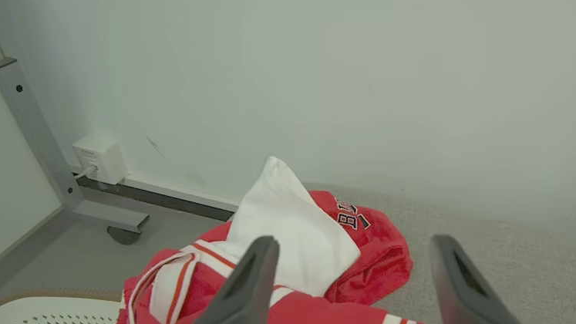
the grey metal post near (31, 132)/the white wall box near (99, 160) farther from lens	the white wall box
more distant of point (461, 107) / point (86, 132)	point (86, 132)
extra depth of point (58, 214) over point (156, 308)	615 millimetres
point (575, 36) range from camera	427 millimetres
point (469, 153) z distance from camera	565 millimetres
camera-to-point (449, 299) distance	78 millimetres
